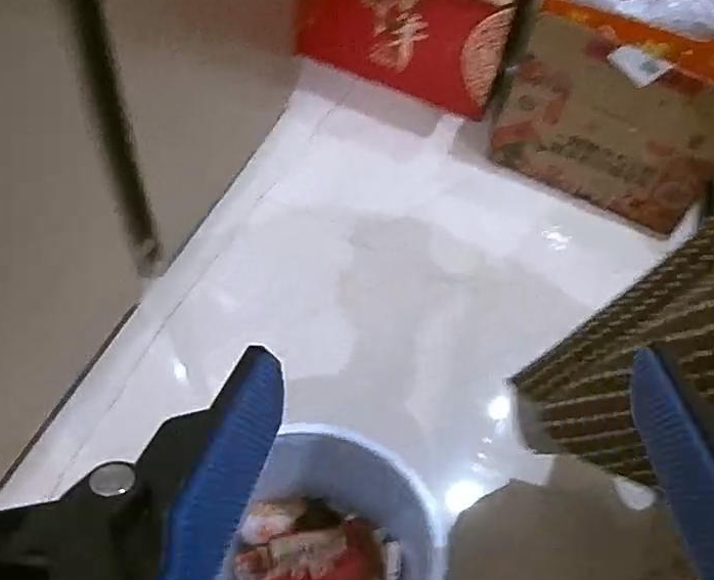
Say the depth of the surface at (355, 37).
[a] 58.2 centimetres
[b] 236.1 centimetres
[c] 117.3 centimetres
[c]
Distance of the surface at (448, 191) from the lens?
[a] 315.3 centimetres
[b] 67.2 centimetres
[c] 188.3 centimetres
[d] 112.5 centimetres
[d]
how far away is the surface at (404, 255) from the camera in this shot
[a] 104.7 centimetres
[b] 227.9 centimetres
[a]
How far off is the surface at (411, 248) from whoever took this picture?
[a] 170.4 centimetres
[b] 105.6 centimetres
[b]
